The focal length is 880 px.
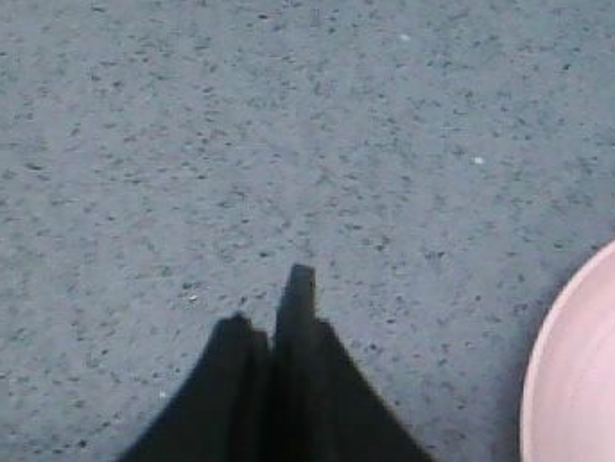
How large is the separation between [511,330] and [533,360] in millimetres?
38

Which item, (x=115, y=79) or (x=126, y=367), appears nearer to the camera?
(x=126, y=367)

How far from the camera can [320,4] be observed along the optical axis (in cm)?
39.5

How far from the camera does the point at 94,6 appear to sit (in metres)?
0.391

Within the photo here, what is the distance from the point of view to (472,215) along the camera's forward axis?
1.124 ft

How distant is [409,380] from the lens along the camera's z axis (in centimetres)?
31.0

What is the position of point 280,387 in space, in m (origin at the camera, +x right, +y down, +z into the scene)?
(-0.003, 0.019, 0.110)

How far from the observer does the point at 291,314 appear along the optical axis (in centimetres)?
11.6

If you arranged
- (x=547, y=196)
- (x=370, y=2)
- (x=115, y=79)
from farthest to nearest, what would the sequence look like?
(x=370, y=2) > (x=115, y=79) > (x=547, y=196)

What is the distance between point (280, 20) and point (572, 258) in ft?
0.533

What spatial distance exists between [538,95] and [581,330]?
0.113 meters

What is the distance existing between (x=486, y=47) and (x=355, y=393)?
0.316 m

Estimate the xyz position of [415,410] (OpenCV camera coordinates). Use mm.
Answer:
(37, 61, 305)

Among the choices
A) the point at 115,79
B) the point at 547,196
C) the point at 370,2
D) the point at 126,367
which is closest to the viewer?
the point at 126,367

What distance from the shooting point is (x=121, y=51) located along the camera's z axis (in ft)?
1.245

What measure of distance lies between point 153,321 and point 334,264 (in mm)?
70

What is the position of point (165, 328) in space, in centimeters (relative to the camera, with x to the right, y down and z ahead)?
(-5.1, 3.5, 31.8)

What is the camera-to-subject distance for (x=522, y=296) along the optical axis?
12.84 inches

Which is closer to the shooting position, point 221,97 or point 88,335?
point 88,335

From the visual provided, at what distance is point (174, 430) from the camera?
84 mm

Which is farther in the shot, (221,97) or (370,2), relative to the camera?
(370,2)

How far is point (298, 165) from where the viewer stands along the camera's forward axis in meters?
0.353

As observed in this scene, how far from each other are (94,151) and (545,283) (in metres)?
0.184
